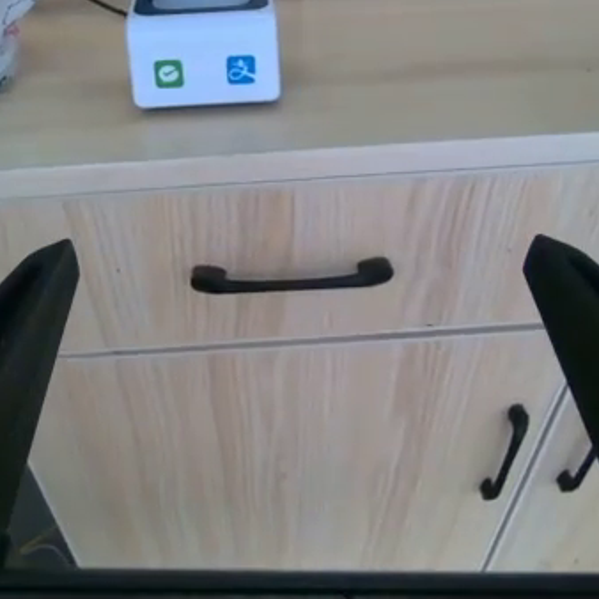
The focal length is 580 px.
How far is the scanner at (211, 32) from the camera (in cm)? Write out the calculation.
Actual size ≈ 9.2 cm
Endpoints: (126, 36), (276, 30)
Size in pixels = √((276 - 126)² + (36 - 30)²) = 150 px
Distance = focal length × actual size / size in pixels = 580 × 9.2 / 150 = 35.6 cm
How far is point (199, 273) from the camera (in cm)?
37.6
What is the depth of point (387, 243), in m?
0.384
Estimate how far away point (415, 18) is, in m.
0.519
